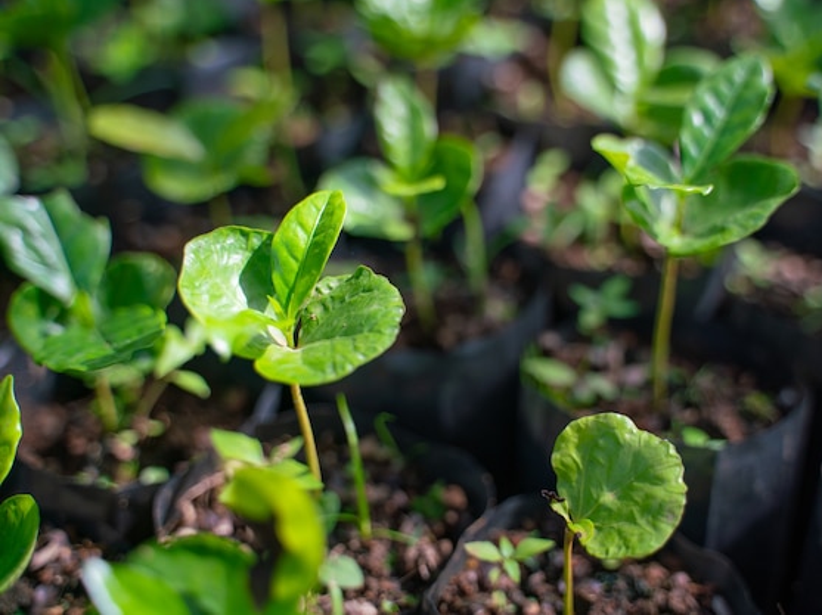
the pair of leaves seen at <288, 295> distance to camera: 429 millimeters.
the young seedling seen at <703, 182> depth (from camera): 485 millimeters.
the round green leaf seen at <619, 485> camera depth: 431 millimeters.
closer to camera (pixel <427, 339> vs the glossy leaf seen at <716, 207>): The glossy leaf seen at <716, 207>.
